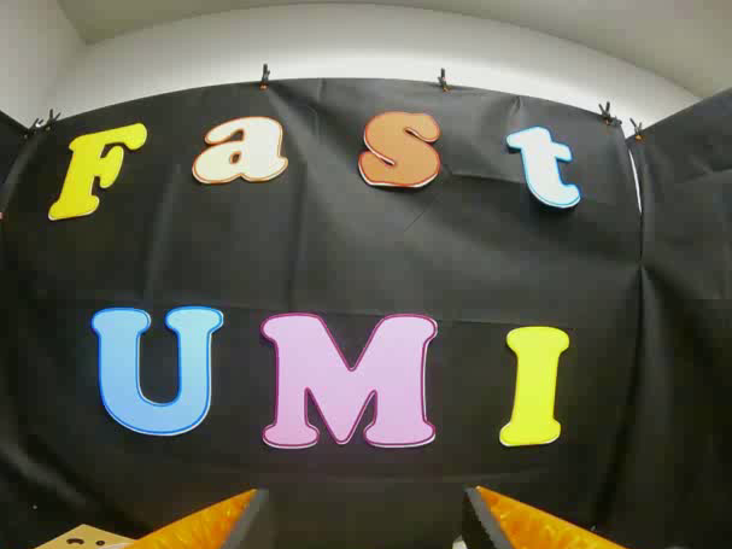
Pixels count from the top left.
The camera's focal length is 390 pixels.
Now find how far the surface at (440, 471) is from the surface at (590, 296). 58.9 centimeters.
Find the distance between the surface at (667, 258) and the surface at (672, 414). 46.4 centimeters.
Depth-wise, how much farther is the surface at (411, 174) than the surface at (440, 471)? 21.5 centimeters.
